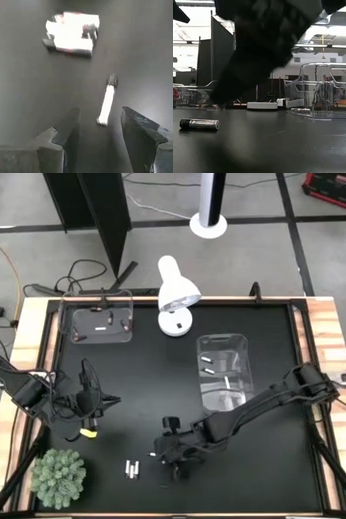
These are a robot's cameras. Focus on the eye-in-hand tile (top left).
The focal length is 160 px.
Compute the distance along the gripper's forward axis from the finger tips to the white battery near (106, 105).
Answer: It's 3.0 cm.
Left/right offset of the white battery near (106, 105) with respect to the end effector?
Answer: Roughly 1.0 cm to the right for the white battery near (106, 105).
